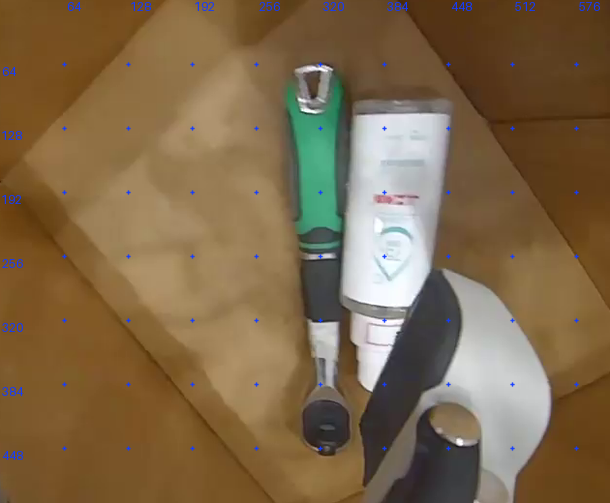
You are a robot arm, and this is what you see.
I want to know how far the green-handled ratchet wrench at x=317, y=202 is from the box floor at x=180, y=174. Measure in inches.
3.0 inches

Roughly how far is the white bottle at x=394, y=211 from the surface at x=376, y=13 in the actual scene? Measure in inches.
3.6 inches

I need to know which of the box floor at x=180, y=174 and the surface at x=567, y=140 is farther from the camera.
the box floor at x=180, y=174

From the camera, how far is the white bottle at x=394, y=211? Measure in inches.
8.5 inches

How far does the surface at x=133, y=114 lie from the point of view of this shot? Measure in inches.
9.2 inches

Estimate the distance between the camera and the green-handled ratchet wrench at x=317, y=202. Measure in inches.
9.0 inches

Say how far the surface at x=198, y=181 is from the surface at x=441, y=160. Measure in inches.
4.7 inches

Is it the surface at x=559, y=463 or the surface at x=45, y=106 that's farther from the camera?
the surface at x=559, y=463

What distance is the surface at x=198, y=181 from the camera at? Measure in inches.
9.6 inches

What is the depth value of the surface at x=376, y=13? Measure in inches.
8.7 inches

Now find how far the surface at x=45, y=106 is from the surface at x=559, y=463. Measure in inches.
12.0 inches

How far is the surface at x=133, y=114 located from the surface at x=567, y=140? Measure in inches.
7.5 inches

